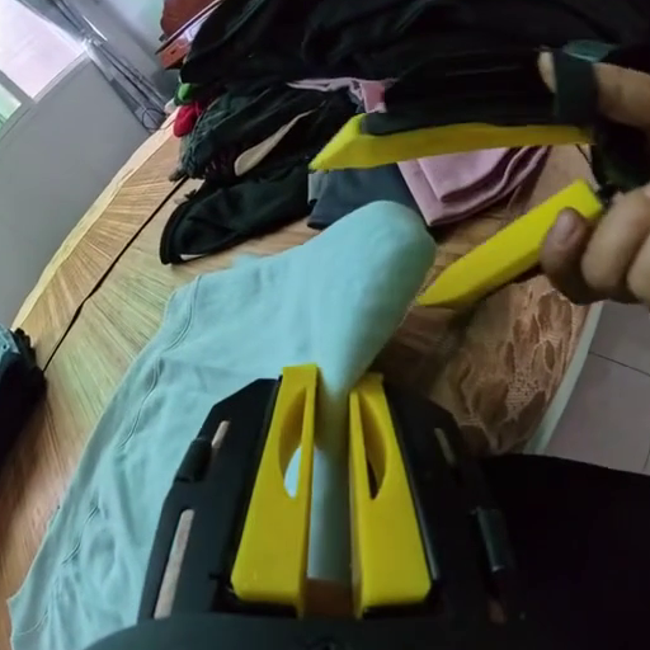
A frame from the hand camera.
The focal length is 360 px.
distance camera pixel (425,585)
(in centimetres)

5.5 centimetres

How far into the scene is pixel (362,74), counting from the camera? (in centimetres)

44.1 centimetres

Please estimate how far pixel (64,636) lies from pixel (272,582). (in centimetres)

47.3 centimetres

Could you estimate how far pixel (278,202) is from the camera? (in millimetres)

470 millimetres

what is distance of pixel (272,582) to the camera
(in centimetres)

5.6 centimetres

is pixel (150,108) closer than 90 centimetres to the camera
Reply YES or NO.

NO

